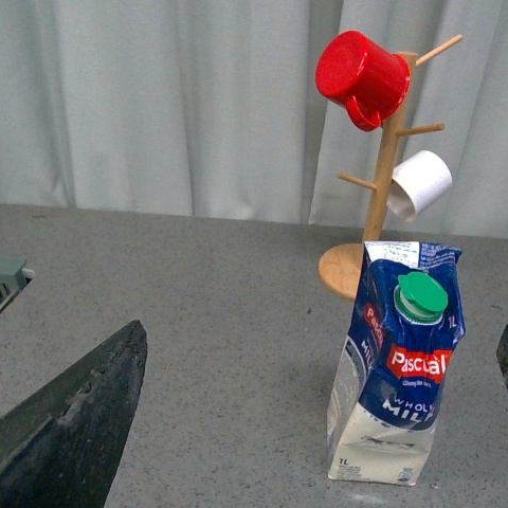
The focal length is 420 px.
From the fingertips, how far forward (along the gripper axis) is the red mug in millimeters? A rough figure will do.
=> 344 mm
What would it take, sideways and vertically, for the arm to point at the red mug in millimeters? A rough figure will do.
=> Right: 66 mm / up: 19 mm
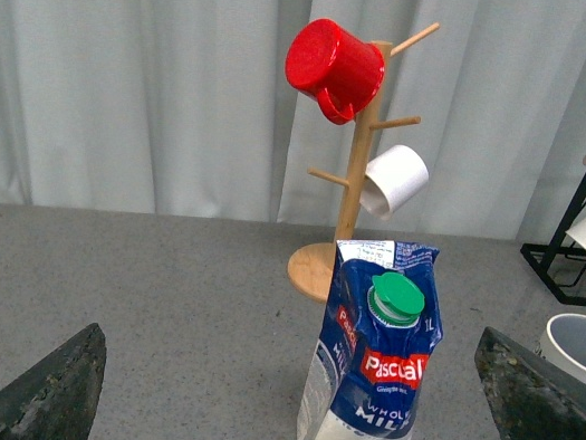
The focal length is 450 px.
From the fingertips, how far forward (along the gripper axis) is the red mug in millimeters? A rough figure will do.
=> 345 mm
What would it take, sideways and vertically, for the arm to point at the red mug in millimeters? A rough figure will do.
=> Right: 68 mm / up: 17 mm
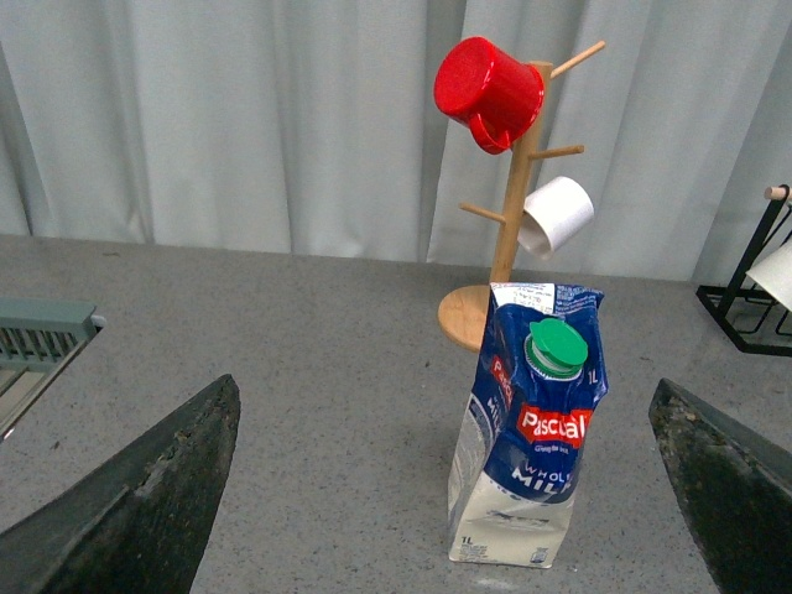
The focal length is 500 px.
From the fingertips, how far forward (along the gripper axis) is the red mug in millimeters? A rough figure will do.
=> 346 mm
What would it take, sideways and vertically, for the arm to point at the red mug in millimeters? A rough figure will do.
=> Right: 64 mm / up: 17 mm
